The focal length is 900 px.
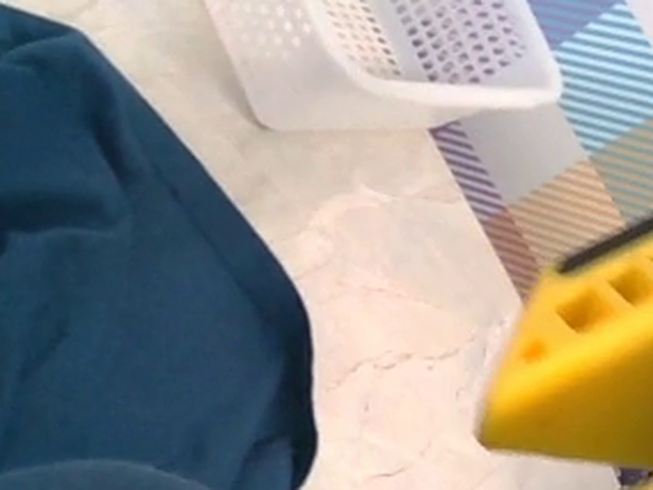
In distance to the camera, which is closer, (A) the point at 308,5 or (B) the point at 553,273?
(B) the point at 553,273

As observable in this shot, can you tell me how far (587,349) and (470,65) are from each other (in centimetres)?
57.3

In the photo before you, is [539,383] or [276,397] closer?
[539,383]

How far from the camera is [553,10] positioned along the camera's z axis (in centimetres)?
72.4

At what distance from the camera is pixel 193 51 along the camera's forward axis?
584 mm

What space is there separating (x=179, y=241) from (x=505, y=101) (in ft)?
0.80

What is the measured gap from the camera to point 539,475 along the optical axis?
2.025 feet

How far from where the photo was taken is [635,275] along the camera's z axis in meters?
0.18

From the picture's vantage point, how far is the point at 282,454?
458 millimetres

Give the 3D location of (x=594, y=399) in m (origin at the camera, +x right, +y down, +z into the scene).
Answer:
(0.053, 0.031, 0.173)

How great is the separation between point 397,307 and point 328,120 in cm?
13.1

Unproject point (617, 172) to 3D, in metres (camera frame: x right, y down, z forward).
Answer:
(0.235, -0.058, 0.716)

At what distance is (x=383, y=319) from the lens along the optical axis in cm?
58.4

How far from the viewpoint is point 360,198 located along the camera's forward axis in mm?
627

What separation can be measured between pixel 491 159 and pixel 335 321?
29.4 centimetres

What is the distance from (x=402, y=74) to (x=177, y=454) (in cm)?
41.4

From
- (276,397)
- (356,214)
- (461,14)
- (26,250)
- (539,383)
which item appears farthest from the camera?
(461,14)

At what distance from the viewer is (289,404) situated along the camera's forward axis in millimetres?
482

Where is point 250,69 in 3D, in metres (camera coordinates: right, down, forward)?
(-0.045, -0.107, 0.578)

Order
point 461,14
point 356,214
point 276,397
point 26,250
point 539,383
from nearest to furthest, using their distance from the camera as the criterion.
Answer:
point 539,383, point 26,250, point 276,397, point 356,214, point 461,14

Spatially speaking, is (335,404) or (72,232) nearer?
(72,232)

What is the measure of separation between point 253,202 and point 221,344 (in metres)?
0.11

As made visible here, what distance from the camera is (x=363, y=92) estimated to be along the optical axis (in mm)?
510
